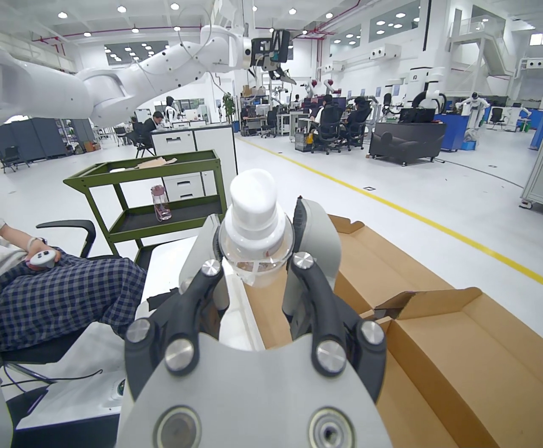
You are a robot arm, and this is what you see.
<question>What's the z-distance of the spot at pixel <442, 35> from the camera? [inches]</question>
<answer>157.6 in</answer>
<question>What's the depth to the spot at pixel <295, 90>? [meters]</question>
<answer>6.008 m</answer>
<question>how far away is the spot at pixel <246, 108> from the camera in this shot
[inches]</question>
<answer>239.0 in</answer>
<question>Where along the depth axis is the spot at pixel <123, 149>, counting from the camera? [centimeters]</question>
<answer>535.3 cm</answer>
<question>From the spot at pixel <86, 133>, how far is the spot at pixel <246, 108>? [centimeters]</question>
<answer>449.8 cm</answer>
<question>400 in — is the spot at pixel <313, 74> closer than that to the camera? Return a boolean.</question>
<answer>True</answer>
